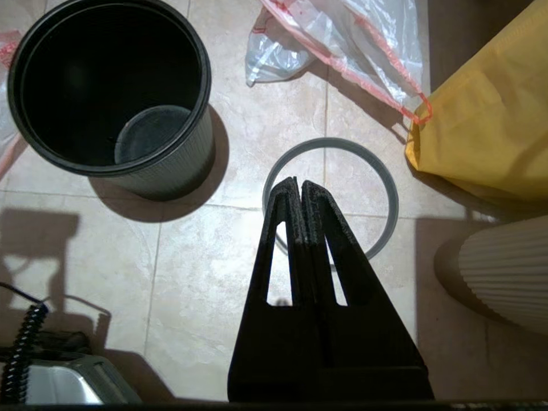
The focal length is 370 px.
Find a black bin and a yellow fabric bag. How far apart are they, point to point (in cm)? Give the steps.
Black bin: at (76, 69), depth ≈ 54.3 cm
Yellow fabric bag: at (520, 103), depth ≈ 47.6 cm
Difference across the image ≈ 62.3 cm
Depth difference = 54.3 - 47.6 = 6.7 cm
Straight-line distance = sqrt(difference across the image^2 + depth difference^2) = sqrt(62.3^2 + 6.7^2) = 62.7 cm
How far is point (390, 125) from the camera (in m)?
0.736
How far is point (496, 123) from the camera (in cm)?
52.2
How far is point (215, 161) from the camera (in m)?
0.724
